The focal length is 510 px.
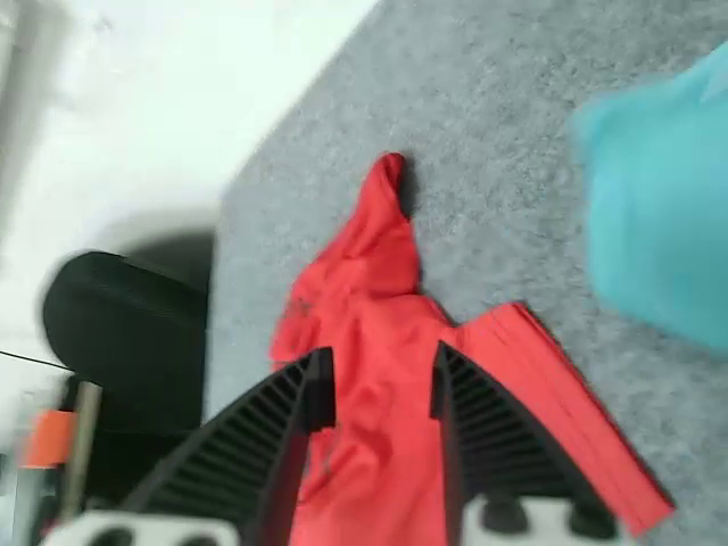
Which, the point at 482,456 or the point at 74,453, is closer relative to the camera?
the point at 482,456

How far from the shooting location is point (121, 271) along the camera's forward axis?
0.585 meters

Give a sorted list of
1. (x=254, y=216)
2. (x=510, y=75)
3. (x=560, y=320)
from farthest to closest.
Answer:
(x=254, y=216) > (x=510, y=75) > (x=560, y=320)

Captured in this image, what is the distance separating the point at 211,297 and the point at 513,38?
41.8 cm

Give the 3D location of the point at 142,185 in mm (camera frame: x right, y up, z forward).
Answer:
(-261, 105, 611)

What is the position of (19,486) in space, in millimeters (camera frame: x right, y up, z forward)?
(-613, -379, 916)

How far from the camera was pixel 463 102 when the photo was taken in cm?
31.4

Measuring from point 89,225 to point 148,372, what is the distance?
0.688 ft

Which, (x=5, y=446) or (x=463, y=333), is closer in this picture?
(x=463, y=333)

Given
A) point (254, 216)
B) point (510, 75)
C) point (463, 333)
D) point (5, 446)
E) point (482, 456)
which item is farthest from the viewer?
point (5, 446)

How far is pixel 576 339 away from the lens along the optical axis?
217 millimetres

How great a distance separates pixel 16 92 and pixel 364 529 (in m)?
0.508

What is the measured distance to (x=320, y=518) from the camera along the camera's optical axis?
28.1cm

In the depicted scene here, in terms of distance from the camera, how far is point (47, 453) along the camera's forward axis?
0.876 metres

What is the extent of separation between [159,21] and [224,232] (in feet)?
0.734

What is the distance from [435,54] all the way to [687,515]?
0.300 metres

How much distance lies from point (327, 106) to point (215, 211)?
258mm

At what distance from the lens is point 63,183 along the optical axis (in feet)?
1.969

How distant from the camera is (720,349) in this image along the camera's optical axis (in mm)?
169

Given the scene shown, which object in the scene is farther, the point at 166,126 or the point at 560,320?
the point at 166,126

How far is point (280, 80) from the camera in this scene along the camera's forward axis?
50.3cm

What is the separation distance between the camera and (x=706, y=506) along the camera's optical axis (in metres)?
0.166

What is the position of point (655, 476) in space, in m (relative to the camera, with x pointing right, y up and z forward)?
(0.103, -0.071, 0.180)
